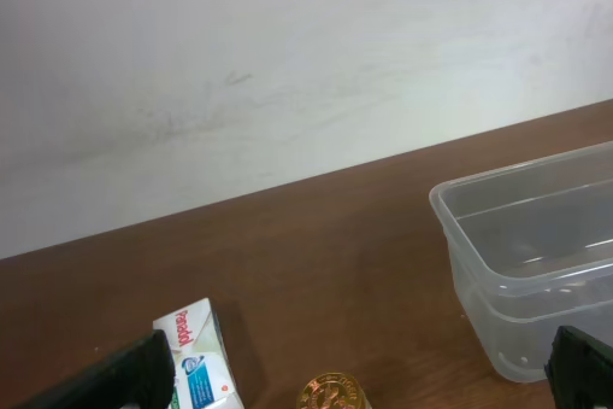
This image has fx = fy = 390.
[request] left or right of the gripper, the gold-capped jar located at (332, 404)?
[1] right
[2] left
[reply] [2] left
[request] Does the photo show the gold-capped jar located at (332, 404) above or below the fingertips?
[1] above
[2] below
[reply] [2] below
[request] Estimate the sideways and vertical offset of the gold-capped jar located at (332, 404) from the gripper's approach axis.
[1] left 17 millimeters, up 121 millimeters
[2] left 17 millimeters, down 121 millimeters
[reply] [2] left 17 millimeters, down 121 millimeters
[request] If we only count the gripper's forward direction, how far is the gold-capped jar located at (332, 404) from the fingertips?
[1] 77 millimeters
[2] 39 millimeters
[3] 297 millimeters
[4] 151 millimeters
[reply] [1] 77 millimeters
